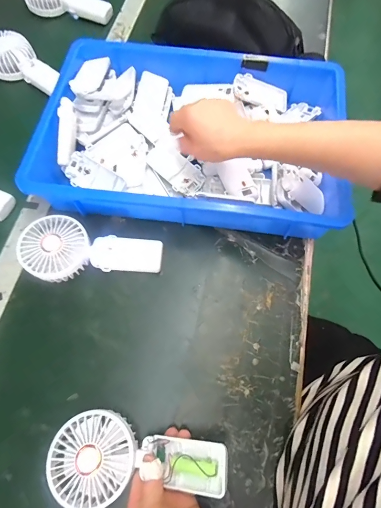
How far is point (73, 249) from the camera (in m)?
0.379
